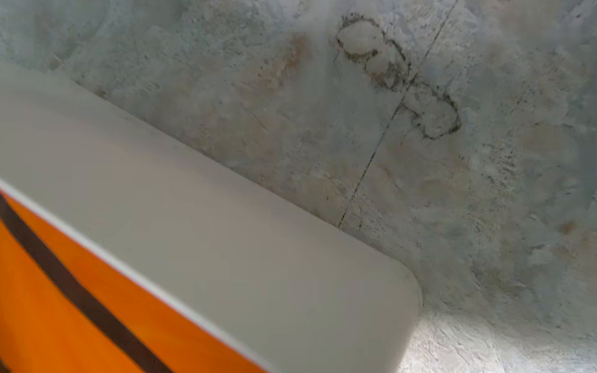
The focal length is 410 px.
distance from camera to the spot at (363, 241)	154 mm.
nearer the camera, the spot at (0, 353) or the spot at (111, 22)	The spot at (0, 353).
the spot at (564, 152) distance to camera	125 mm.
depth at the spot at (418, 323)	145 mm.
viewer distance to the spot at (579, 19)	122 mm.
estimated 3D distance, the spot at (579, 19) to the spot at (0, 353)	190 mm.
